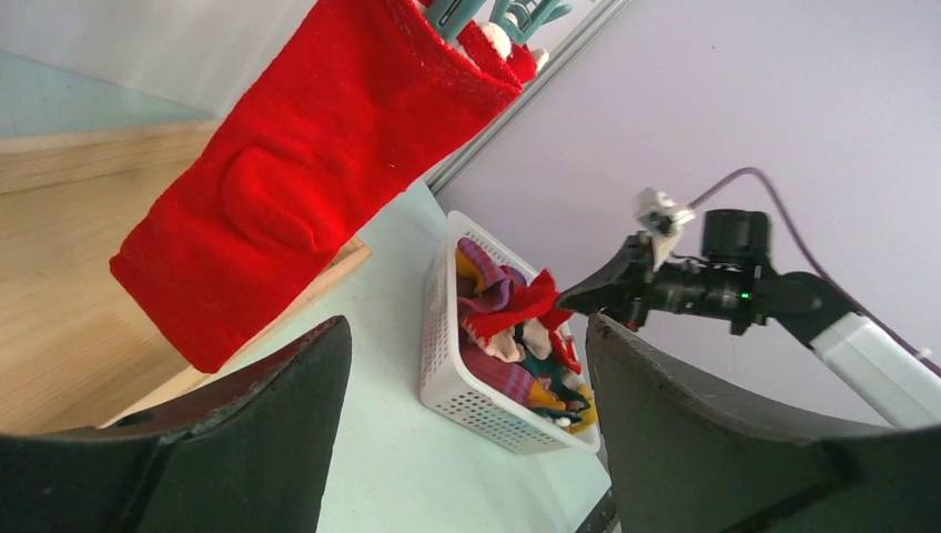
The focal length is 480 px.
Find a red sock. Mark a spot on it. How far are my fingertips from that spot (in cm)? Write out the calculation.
Where the fingertips would meet: pixel (467, 325), depth ≈ 14.9 cm
Red sock: pixel (371, 100), depth ≈ 20.9 cm
Forward = object depth − fingertip depth = 20.9 − 14.9 = 6.0 cm
Right of the fingertips ≈ -4.3 cm
Down from the fingertips ≈ -9.1 cm
Total distance = √(forward² + right² + down²) = √(6.0² + (-4.3)² + (-9.1)²) = 11.7 cm
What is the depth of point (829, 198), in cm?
71.4
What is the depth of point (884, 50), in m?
0.684
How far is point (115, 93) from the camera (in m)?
0.537
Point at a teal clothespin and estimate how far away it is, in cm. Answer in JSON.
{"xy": [448, 27], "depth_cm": 19.6}
